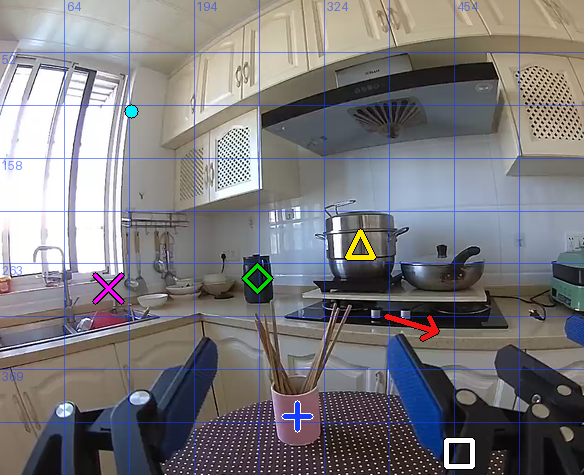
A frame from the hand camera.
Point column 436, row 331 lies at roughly 67cm from the camera.
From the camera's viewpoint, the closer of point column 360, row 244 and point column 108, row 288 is point column 360, row 244.
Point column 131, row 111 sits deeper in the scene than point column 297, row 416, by 105cm.
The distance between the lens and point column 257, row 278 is 131cm.
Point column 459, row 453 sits 5cm from the camera.
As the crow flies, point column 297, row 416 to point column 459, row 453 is 41cm.
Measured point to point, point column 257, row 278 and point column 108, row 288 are 83cm apart.
